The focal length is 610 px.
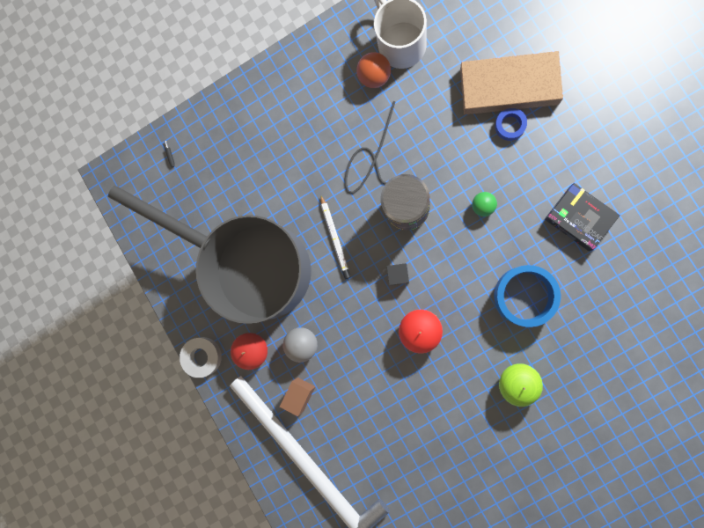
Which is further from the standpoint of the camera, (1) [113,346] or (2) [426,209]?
(1) [113,346]

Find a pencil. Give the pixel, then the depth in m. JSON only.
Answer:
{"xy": [334, 239], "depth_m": 1.028}

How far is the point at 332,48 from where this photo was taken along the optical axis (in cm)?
105.6

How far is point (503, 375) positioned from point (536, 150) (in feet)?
1.22

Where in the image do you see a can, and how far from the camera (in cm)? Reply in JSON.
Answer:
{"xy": [406, 201], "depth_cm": 91.6}

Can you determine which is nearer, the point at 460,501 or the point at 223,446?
the point at 460,501

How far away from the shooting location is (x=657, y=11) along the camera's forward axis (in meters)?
0.99

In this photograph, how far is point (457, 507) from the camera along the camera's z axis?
990mm

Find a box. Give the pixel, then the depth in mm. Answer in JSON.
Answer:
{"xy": [582, 217], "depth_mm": 961}

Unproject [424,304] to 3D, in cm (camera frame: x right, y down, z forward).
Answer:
(12.0, 6.6, 101.4)

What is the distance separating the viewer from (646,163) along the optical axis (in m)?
0.98

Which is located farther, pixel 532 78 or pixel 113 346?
pixel 113 346

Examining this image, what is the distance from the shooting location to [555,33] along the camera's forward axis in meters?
1.01

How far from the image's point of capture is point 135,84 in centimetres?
203.2

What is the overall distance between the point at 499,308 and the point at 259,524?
130.7cm

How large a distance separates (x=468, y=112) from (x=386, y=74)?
0.487 ft

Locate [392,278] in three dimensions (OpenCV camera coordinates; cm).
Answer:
(6.6, 2.4, 99.1)

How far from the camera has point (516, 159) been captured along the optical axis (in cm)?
100.7

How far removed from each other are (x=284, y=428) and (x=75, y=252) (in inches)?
52.34

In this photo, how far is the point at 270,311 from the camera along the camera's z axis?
1042 millimetres
